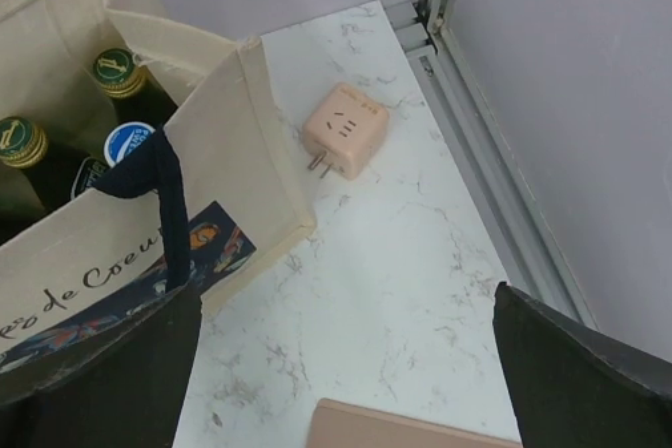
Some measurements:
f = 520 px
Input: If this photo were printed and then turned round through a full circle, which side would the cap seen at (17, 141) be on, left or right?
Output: Left.
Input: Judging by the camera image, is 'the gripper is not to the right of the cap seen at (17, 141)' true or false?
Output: False.
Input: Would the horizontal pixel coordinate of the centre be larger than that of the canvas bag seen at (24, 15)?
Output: Yes.
